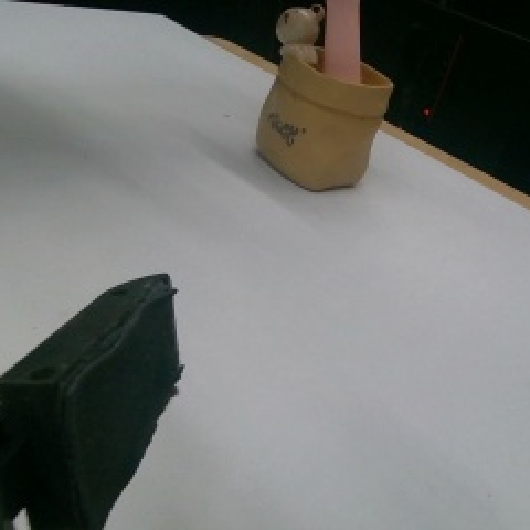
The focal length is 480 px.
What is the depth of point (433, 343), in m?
0.23
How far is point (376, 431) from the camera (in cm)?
18.0
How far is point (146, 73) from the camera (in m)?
0.43
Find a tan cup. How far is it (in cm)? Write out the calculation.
Location: (323, 111)
Edge pixels: (266, 103), (371, 138)
Span in pixels = √((371 - 266)² + (138 - 103)²) = 111 px
Physical span ≈ 7.5 cm
Distance from the camera = focal length × physical span / span in pixels = 480 × 7.5 / 111 = 32.4 cm
